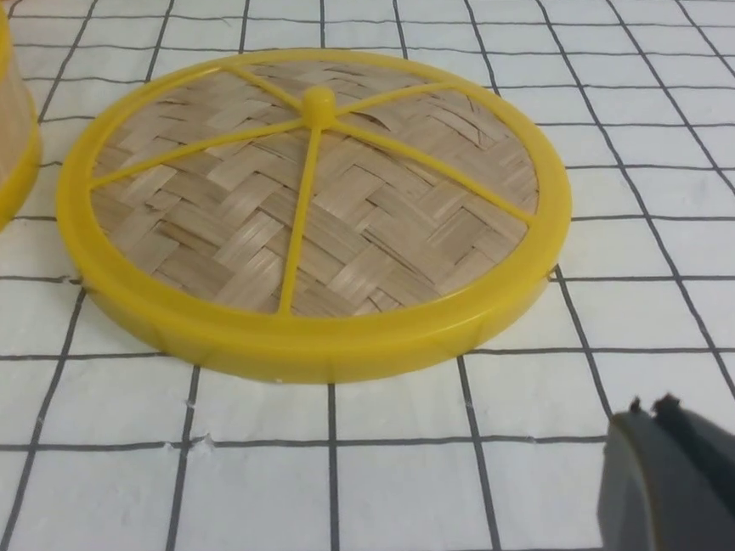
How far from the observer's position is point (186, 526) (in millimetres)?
229

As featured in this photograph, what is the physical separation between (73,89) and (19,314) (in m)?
0.17

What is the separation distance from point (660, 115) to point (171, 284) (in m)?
0.28

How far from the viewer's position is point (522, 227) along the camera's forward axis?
309 millimetres

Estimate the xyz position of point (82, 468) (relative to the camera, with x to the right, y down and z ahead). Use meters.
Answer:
(-0.090, 0.061, 0.242)

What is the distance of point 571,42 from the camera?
18.77 inches

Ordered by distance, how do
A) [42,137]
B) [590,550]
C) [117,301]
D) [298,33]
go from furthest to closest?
[298,33] → [42,137] → [117,301] → [590,550]

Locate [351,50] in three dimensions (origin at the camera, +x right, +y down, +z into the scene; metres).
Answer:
(-0.010, -0.133, 0.456)

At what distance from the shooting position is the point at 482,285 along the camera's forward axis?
0.28 m

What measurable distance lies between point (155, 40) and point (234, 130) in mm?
162

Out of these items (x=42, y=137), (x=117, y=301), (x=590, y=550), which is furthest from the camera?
(x=42, y=137)

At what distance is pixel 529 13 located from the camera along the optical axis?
506mm

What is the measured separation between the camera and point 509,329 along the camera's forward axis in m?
0.29

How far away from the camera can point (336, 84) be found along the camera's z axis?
368mm

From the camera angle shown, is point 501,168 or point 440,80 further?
point 440,80

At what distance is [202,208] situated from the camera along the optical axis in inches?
11.75

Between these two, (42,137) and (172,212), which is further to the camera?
(42,137)

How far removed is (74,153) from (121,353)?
111 millimetres

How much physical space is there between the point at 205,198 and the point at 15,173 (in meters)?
0.09

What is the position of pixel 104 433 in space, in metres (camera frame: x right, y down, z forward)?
(-0.087, 0.052, 0.252)

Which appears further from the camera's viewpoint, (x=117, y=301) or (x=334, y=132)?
(x=334, y=132)

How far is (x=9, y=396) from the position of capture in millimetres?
261

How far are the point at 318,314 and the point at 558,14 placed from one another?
1.084 feet
